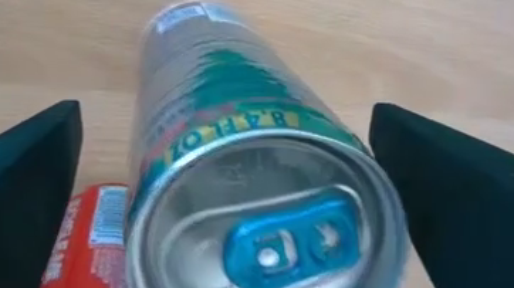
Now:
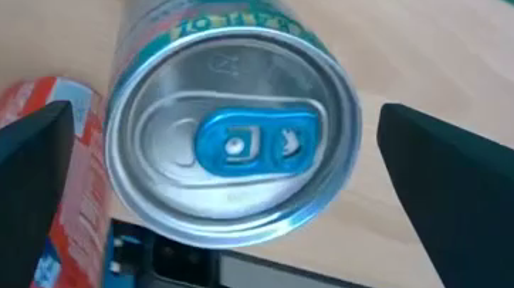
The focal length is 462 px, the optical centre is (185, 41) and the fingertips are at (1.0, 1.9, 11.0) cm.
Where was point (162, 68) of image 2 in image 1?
[166, 197]
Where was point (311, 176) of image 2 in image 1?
[366, 266]
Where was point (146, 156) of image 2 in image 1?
[179, 287]
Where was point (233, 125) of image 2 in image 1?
[260, 236]
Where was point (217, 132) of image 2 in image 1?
[245, 247]
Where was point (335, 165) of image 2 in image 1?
[388, 250]
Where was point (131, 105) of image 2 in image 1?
[146, 240]
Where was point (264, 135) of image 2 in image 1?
[297, 237]
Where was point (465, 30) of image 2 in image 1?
[506, 22]
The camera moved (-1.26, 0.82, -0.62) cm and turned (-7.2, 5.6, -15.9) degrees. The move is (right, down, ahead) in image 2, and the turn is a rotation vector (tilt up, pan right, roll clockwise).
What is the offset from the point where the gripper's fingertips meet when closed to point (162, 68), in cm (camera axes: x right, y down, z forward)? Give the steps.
Same point in image 1: (166, 197)
Lens distortion: small
With the camera's turn undone = (166, 197) rotated by (7.2, -5.6, 15.9) degrees = (89, 120)
Parallax in x = 89 - 162 = -73 px
Pixels from centre = 89 - 185 = -96 px
Depth = (focal length · move right - pixels from centre · move ahead) / parallax = (462 · (-1.26) - (-96) · (-0.62)) / (-73) = (-582.12 - 59.52) / (-73) = -641.64 / (-73) = 8.8 cm
Right of the camera = (x - centre x) · depth / focal length = (162 - 185) · 8.8 / 462 = -0.4 cm
Down from the camera = (y - centre y) · depth / focal length = (68 - 41) · 8.8 / 462 = 0.5 cm
From the fingertips = (right, down, depth) - fingertips = (-0.4, 0.5, 8.8) - (1.0, 1.9, 11.0) = (-1.4, -1.4, -2.2) cm
Between the fingers? no
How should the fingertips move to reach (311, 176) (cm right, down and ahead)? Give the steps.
Same point in image 1: (366, 266)
Lens distortion: small
With the camera's turn undone = (366, 266) rotated by (7.2, -5.6, 15.9) degrees = (253, 225)
Parallax in x = 253 - 311 = -58 px
Pixels from centre = 253 - 185 = 68 px
Depth = (focal length · move right - pixels from centre · move ahead) / parallax = (462 · (-1.26) - 68 · (-0.62)) / (-58) = (-582.12 - (-42.16)) / (-58) = -539.96 / (-58) = 9.3 cm
Right of the camera = (x - centre x) · depth / focal length = (311 - 185) · 9.3 / 462 = 2.5 cm
Down from the camera = (y - centre y) · depth / focal length = (176 - 41) · 9.3 / 462 = 2.7 cm
From the fingertips = (right, down, depth) - fingertips = (2.5, 2.7, 9.3) - (1.0, 1.9, 11.0) = (1.5, 0.8, -1.7) cm
Between the fingers? yes
